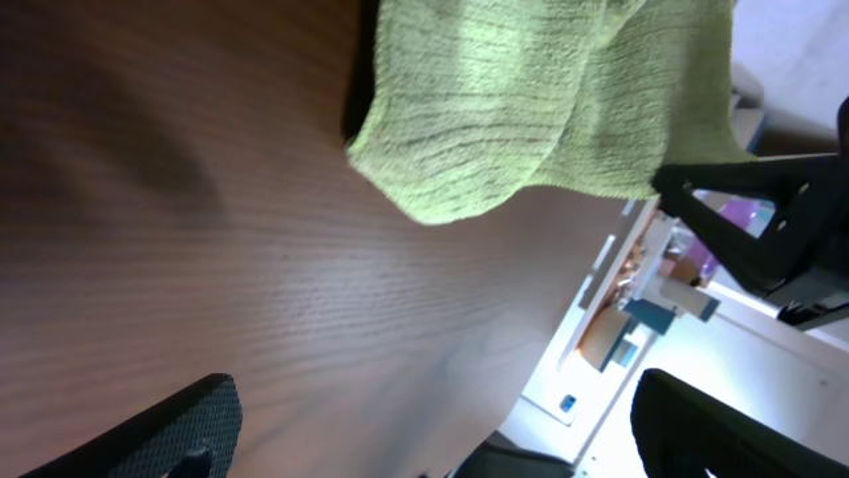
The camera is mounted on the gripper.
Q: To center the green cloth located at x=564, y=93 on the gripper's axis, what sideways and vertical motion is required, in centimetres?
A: In the tool frame, pointing the fingers straight at the green cloth located at x=564, y=93 calls for a shift of 7.1 centimeters right and 4.3 centimeters up.
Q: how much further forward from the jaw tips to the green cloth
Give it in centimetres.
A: Along the tool axis, the green cloth sits beyond the tool tip by 16.1 centimeters.
